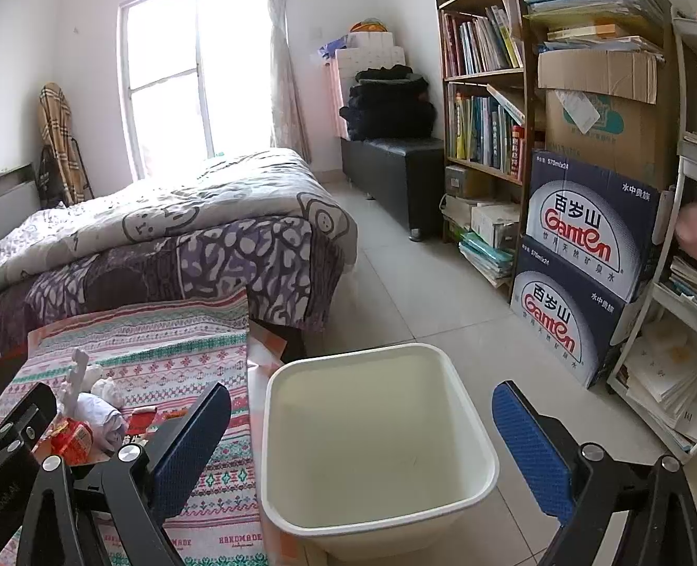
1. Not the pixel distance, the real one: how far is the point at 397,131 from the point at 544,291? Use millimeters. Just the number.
1324
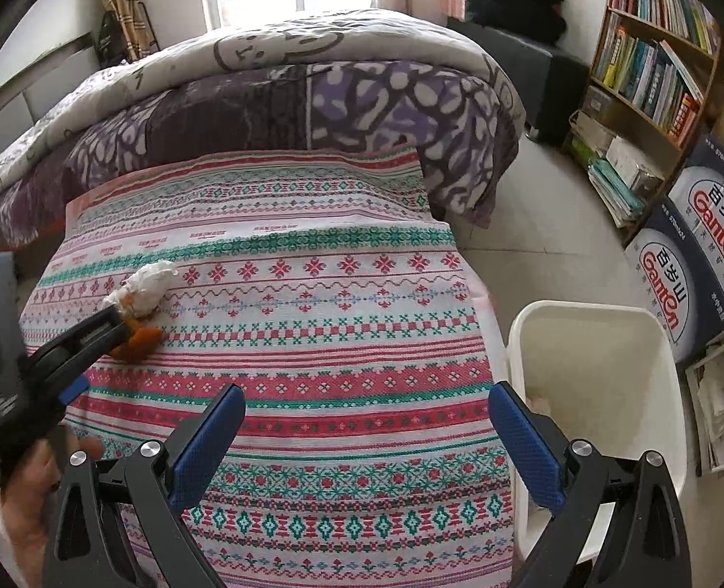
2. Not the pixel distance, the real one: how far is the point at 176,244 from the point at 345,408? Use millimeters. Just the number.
225
